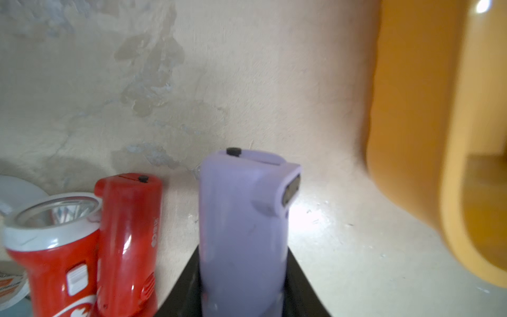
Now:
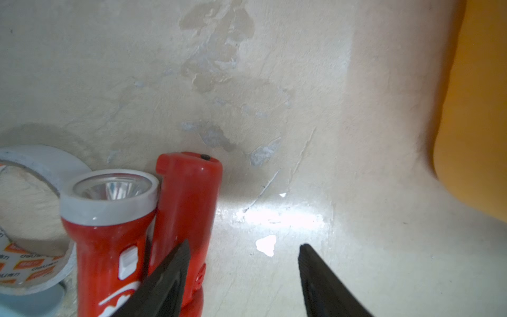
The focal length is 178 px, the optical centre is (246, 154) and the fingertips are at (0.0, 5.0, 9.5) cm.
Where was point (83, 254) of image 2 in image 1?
[32, 276]
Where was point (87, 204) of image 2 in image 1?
[27, 232]
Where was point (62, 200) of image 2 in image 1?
[4, 232]
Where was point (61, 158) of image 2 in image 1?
[18, 187]
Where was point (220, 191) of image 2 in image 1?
[165, 207]
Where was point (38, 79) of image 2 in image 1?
out of view
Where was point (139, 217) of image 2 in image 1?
[81, 237]
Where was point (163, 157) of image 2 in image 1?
[100, 182]
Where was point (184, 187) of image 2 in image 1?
[121, 210]
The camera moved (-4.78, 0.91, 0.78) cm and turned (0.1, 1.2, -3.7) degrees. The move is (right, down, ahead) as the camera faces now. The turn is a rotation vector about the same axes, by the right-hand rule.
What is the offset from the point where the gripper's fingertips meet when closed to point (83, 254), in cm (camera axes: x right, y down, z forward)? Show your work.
Same point in image 1: (32, 276)
Lens distortion: small
With the camera's turn undone = (32, 276) rotated by (-0.1, -1.2, 3.7) degrees = (15, 265)
Disparity in x = 15 − 83 = -68 px
Pixels from centre = 15 − 246 = -231 px
Depth = (focal length × move right − pixels from centre × move ahead) ÷ disparity = (178 × (-4.78) − (-231) × 0.78) ÷ (-68) = (-850.84 − (-180.18)) ÷ (-68) = -670.66 ÷ (-68) = 9.9 cm
Right of the camera ≈ -9.1 cm
Down from the camera ≈ 5.3 cm
Offset = (right, down, depth) − fingertips = (-9.1, 5.3, 9.9) − (0.0, 5.0, 9.5) = (-9.1, 0.3, 0.4) cm
Between the fingers? no
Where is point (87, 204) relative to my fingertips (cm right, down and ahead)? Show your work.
Same point in image 1: (27, 232)
Lens distortion: small
With the camera's turn undone = (27, 232) rotated by (-0.1, -1.2, 3.7) degrees = (12, 220)
Disparity in x = 12 − 87 = -75 px
Pixels from centre = 12 − 246 = -234 px
Depth = (focal length × move right − pixels from centre × move ahead) ÷ disparity = (178 × (-4.78) − (-234) × 0.78) ÷ (-75) = (-850.84 − (-182.52)) ÷ (-75) = -668.32 ÷ (-75) = 8.9 cm
Right of the camera = (x − centre x) × depth ÷ focal length = (87 − 246) × 8.9 ÷ 178 = -8.0 cm
Down from the camera = (y − centre y) × depth ÷ focal length = (204 − 154) × 8.9 ÷ 178 = 2.5 cm
Offset = (right, down, depth) − fingertips = (-8.0, 2.5, 8.9) − (0.0, 5.0, 9.5) = (-8.0, -2.5, -0.6) cm
Between the fingers? no
